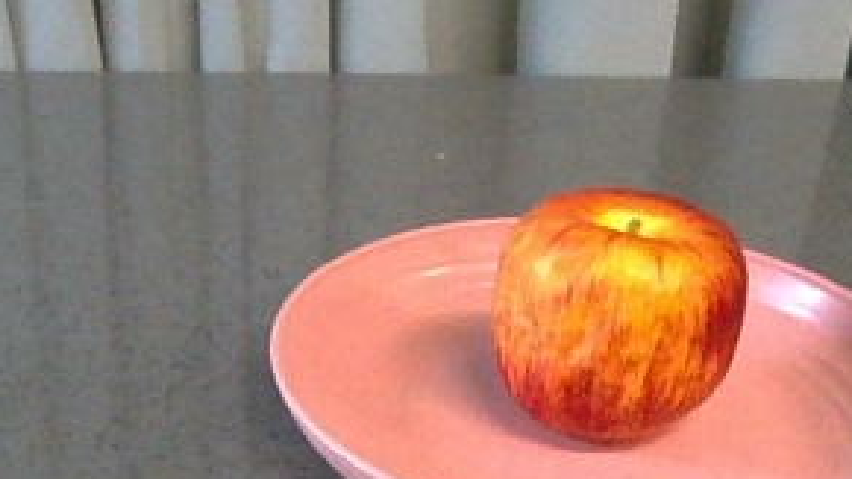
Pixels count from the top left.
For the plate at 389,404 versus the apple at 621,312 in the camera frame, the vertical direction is down.
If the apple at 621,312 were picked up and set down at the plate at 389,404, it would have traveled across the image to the left.
